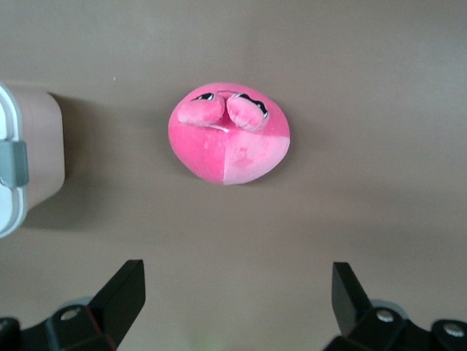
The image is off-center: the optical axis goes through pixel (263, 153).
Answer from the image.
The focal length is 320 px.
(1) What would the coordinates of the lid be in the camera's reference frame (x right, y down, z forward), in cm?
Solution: [-33.2, 0.7, 41.9]
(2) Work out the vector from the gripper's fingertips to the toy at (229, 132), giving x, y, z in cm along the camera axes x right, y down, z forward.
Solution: [-3.4, -8.8, 26.2]
